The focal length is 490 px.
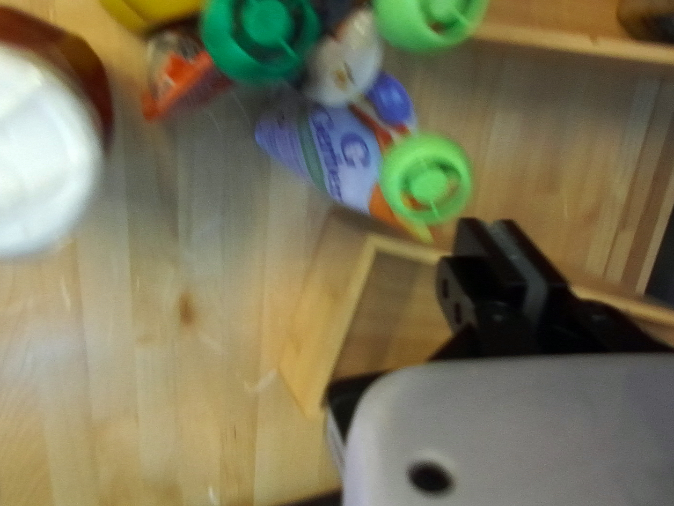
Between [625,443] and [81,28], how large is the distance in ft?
0.86

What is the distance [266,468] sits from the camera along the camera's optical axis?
0.39 meters

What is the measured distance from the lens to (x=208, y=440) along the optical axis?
13.94 inches

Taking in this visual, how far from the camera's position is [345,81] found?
0.17m

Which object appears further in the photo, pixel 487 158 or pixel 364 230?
pixel 487 158

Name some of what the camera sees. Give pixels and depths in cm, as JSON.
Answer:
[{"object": "green-capped purple pouch", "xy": [340, 155], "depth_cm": 21.9}]

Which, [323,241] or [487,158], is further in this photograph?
[487,158]

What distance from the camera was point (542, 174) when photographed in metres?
0.41

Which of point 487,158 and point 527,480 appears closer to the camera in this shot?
point 527,480

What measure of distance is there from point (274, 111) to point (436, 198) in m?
0.13

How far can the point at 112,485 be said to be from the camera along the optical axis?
331 mm

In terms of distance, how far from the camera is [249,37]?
127 millimetres

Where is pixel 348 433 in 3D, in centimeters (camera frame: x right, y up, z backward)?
(0.2, -3.2, -8.8)

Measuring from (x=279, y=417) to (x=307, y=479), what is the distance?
0.252 ft

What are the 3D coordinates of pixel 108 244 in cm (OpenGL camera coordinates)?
(-13.1, 0.5, -27.1)

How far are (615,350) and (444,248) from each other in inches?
8.58

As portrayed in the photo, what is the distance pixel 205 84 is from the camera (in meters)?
0.17

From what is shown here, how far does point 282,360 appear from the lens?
1.163ft
